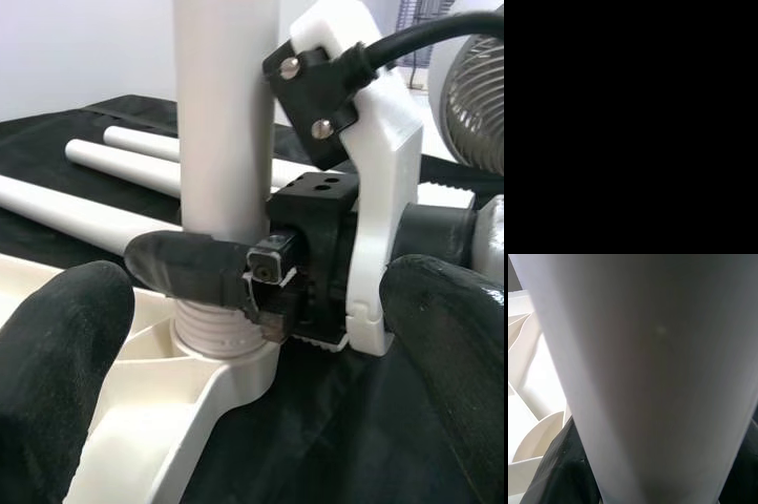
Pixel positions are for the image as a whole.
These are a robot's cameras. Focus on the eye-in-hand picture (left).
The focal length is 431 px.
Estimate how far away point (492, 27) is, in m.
0.125
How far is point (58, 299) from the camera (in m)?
0.074
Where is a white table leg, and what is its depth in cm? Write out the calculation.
Position in the image: (223, 116)
Opposite edges: (177, 121), (272, 121)
Apparent span = 272 - 177 = 95 px
Real span ≈ 3.6 cm
Distance from the camera = focal length * real span / apparent span = 431 * 3.6 / 95 = 16.3 cm
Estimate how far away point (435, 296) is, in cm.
8.1
